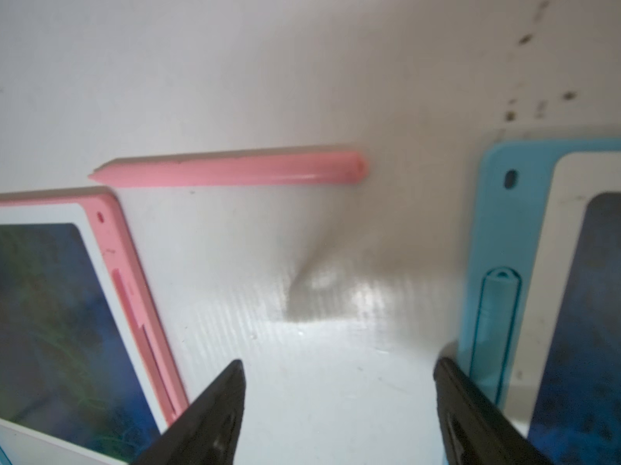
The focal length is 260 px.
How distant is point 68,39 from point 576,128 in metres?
0.162

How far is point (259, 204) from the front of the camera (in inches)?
3.78

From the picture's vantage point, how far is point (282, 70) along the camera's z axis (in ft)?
0.259

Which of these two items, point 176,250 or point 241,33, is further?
point 176,250

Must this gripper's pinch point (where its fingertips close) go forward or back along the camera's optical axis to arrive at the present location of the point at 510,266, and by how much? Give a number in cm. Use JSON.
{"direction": "back", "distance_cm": 2.6}

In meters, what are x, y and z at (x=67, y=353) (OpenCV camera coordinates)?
(-0.145, 0.068, 0.173)

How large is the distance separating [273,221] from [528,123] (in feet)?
0.263

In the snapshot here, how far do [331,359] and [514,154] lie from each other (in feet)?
0.298

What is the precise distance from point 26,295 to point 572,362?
260mm

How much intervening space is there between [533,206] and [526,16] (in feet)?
0.139

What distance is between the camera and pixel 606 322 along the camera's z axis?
64mm

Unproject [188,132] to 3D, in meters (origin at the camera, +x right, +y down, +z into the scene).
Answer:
(-0.042, -0.033, 0.096)

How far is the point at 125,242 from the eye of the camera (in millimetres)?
124

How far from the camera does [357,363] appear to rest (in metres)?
0.102

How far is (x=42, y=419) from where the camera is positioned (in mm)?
216

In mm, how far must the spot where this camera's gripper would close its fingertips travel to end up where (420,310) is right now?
38

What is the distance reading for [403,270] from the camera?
0.276ft

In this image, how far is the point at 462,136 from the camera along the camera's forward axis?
0.218 ft

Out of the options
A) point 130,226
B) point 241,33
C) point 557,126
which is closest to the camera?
point 557,126

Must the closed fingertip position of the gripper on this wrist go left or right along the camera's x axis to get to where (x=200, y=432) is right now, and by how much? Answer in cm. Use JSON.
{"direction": "left", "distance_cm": 3.9}

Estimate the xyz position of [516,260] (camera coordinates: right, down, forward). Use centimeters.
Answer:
(5.9, 0.8, 6.9)

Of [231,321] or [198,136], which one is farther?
[231,321]

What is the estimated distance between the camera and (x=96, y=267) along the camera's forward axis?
13.8cm

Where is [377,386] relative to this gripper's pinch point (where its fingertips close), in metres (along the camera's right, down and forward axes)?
(0.017, 0.008, 0.007)

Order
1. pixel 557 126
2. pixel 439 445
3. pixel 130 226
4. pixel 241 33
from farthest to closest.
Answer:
pixel 130 226 > pixel 439 445 > pixel 241 33 > pixel 557 126

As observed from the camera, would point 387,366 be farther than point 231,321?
No

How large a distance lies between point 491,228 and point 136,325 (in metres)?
0.163
